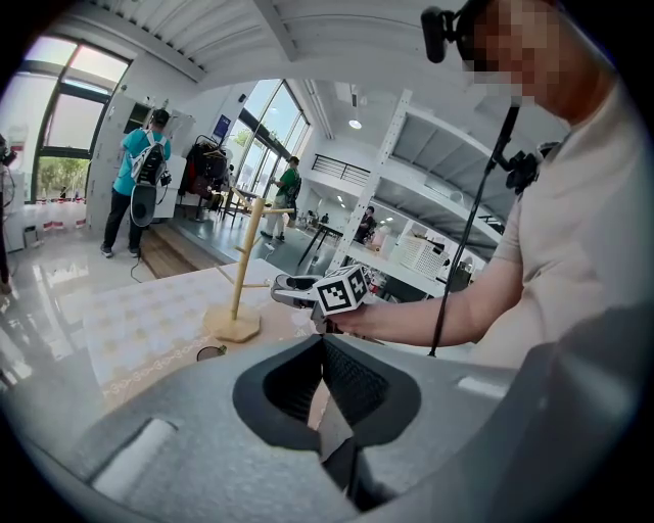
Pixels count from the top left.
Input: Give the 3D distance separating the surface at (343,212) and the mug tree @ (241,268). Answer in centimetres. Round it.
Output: approximately 558 centimetres
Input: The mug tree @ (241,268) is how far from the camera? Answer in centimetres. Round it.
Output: approximately 34 centimetres
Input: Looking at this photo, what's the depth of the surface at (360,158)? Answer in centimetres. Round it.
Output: approximately 528 centimetres
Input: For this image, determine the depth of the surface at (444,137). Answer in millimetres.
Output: approximately 626 millimetres
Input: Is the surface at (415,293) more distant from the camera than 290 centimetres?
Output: no
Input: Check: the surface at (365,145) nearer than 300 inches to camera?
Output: yes
